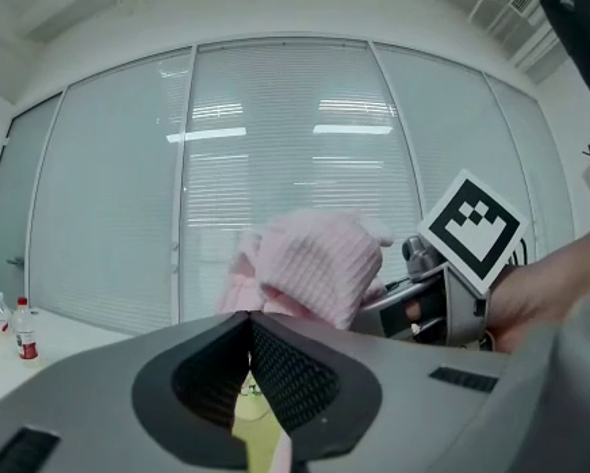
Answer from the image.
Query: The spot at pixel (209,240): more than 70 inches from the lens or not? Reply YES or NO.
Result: NO
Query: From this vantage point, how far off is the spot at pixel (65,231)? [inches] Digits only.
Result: 26.8
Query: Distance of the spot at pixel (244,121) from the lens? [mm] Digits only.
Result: 856
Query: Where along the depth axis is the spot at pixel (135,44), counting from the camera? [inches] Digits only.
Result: 30.5
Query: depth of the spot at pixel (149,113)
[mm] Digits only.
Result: 789
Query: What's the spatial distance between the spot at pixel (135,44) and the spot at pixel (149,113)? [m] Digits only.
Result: 0.756
